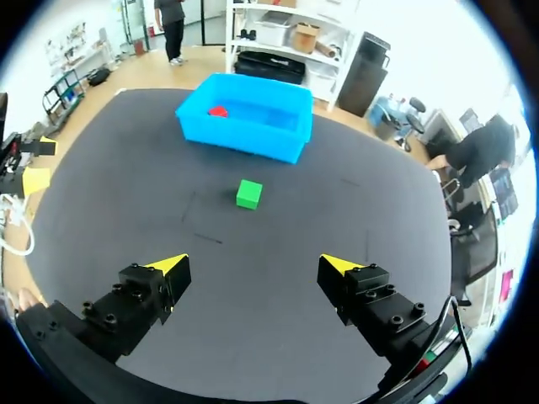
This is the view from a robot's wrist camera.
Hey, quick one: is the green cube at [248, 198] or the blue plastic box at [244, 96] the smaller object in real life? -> green cube
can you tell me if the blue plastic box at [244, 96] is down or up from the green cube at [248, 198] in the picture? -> up
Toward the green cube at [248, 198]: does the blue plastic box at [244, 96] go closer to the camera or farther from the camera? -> closer
